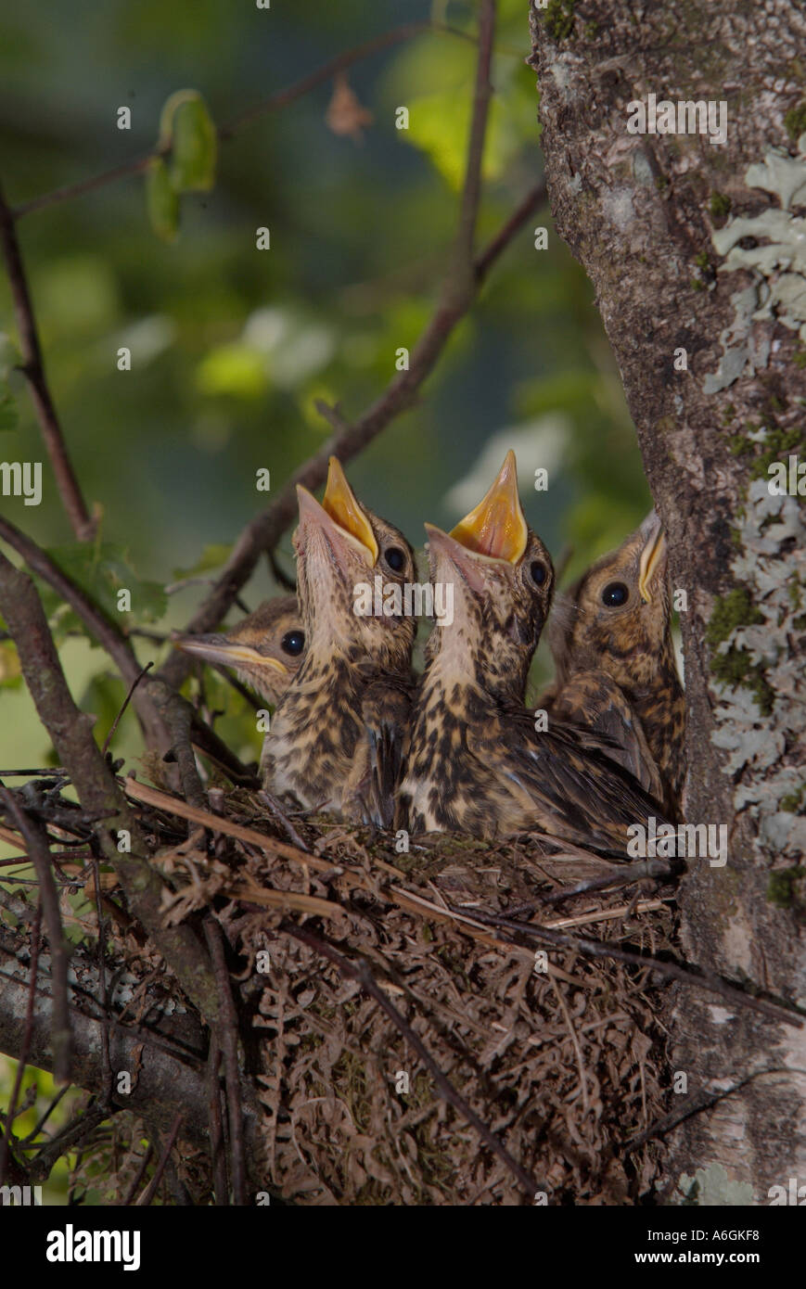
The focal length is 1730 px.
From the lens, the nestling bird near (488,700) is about 491 mm away.
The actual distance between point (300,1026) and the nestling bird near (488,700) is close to 126 mm.
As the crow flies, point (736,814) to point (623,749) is 134 mm.
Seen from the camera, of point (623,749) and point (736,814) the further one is point (623,749).
